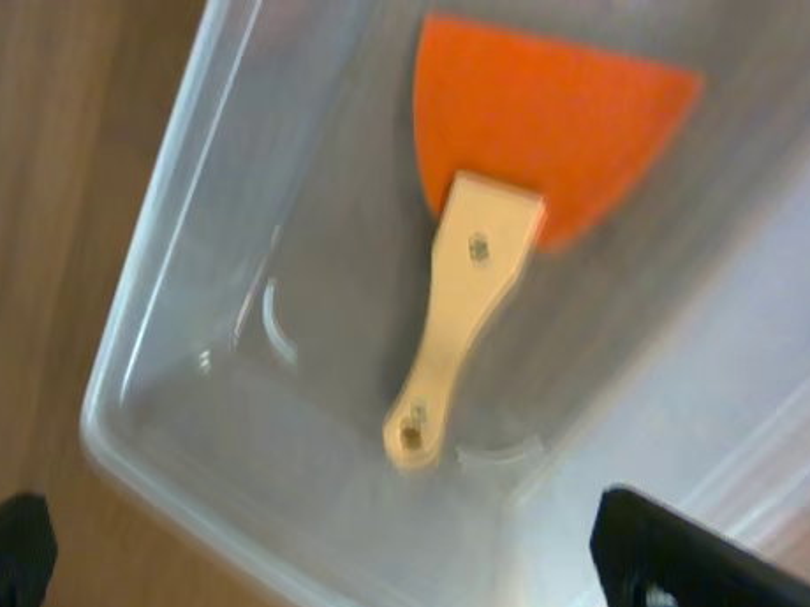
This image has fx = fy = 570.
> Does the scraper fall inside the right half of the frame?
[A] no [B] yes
B
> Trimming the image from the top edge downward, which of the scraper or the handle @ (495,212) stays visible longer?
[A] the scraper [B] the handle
B
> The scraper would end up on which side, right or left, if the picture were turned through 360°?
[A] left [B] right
B
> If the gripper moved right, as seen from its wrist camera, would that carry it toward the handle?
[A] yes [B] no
A
